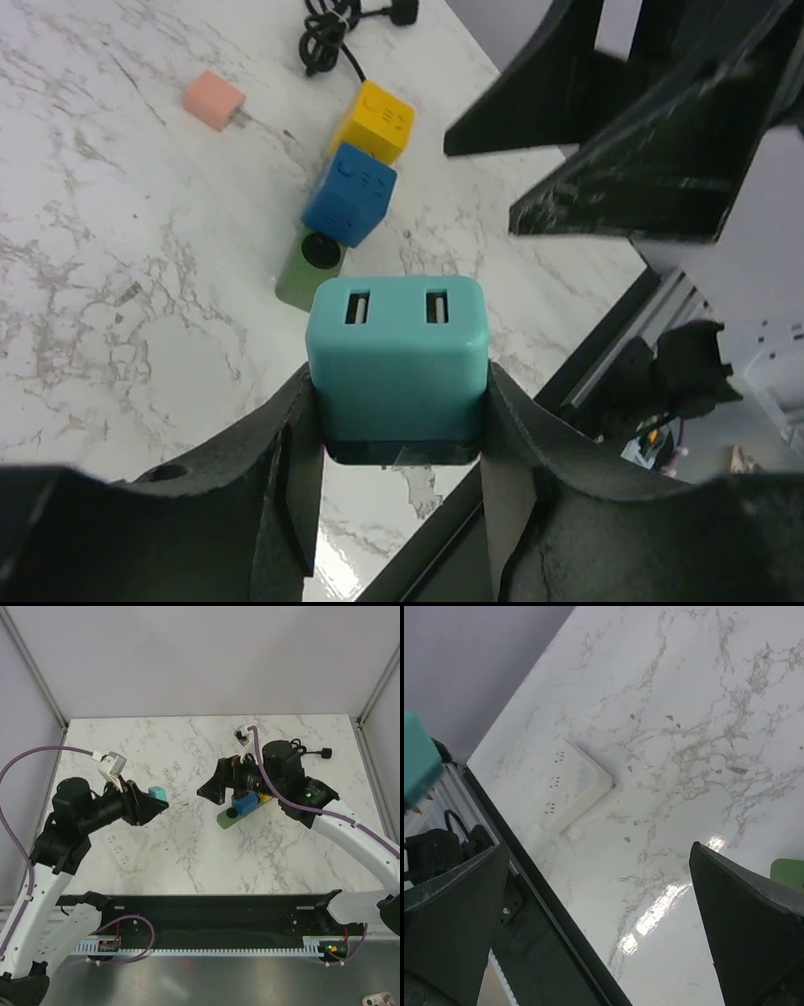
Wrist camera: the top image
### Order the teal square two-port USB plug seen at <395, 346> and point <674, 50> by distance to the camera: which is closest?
The teal square two-port USB plug seen at <395, 346>

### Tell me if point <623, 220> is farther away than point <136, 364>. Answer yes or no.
No

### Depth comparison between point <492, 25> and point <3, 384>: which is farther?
Point <492, 25>

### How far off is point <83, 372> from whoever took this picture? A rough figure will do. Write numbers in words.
Three hundred seventy-four millimetres

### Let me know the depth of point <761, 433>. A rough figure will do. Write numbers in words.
Seven hundred forty-seven millimetres

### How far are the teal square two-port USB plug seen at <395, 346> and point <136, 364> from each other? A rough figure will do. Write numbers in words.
Three hundred forty-seven millimetres

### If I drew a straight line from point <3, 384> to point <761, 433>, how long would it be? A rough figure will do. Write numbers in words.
Nine hundred three millimetres

